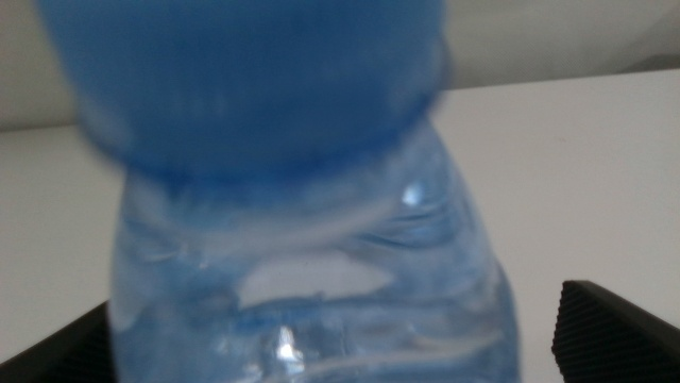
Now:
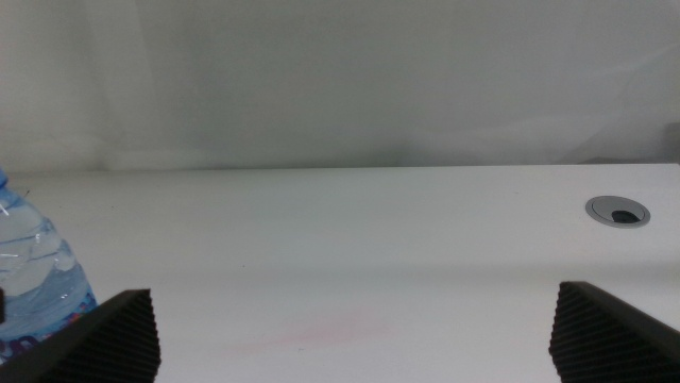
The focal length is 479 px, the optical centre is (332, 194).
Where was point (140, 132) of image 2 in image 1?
out of view
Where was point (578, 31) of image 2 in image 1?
out of view
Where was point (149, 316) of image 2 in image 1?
on the gripper
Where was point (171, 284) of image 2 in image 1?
out of view
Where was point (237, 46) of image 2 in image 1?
out of view
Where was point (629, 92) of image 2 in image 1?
out of view
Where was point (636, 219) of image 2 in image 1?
out of view
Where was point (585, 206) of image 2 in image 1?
out of view
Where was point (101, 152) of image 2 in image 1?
out of view
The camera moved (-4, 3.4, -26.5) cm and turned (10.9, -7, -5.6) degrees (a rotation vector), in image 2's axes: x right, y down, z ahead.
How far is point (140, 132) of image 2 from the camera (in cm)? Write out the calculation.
In image 1: out of view, so can't triangulate
Depth by eye ≈ 59.9 cm
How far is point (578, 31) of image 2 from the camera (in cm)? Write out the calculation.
In image 1: out of view, so can't triangulate
Depth by eye ≈ 51.7 cm
